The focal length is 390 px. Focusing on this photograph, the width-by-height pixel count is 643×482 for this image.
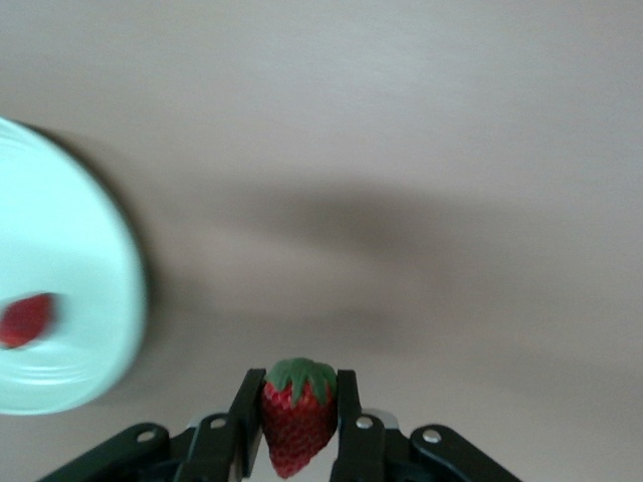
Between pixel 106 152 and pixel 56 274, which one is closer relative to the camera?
pixel 106 152

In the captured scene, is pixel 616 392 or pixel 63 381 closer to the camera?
pixel 616 392

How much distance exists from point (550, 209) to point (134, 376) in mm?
293

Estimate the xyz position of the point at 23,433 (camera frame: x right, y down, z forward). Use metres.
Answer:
(-0.237, 0.148, 0.305)

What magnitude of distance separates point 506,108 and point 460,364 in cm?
15.5

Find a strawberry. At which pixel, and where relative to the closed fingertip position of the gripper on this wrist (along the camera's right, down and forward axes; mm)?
(298, 414), offset (2, -6, -35)

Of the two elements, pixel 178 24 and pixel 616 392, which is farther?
pixel 616 392

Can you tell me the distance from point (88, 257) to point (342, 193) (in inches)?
6.59

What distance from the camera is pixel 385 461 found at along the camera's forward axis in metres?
0.104

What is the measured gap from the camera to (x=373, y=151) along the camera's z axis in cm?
21.7

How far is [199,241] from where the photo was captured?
24.3 cm

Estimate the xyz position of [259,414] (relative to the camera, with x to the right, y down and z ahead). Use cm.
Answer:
(-2.4, 6.2, 14.1)

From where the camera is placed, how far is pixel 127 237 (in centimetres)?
22.5

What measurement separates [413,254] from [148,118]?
0.572ft

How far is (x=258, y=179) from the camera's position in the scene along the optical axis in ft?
0.749

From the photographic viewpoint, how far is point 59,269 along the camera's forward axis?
254mm

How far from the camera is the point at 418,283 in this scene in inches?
9.32

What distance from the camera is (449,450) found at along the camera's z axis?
102mm
